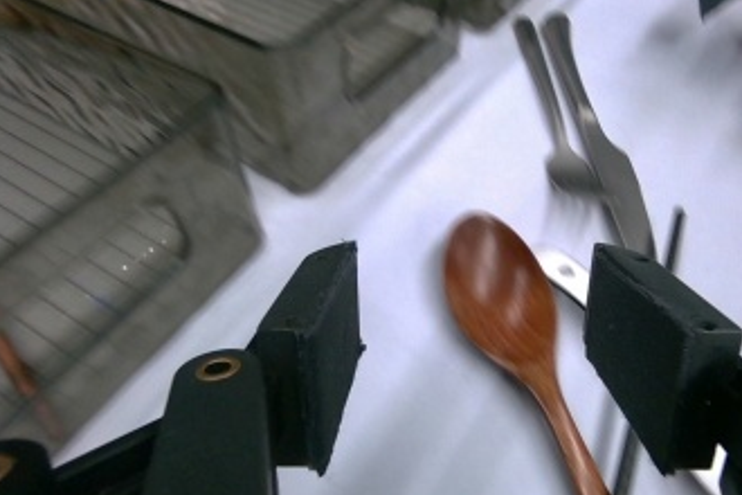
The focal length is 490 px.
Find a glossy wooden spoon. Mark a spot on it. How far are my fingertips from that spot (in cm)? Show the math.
Where the fingertips would meet: at (473, 281), depth ≈ 11.4 cm
Glossy wooden spoon: at (502, 289), depth ≈ 19.3 cm
Forward = object depth - fingertip depth = 19.3 - 11.4 = 7.9 cm
Right of the fingertips ≈ 1.8 cm
Down from the fingertips ≈ 0.8 cm
Total distance = √(forward² + right² + down²) = √(7.9² + 1.8² + 0.8²) = 8.1 cm
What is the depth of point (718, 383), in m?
0.071
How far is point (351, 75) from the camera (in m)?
0.210
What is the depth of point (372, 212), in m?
0.227
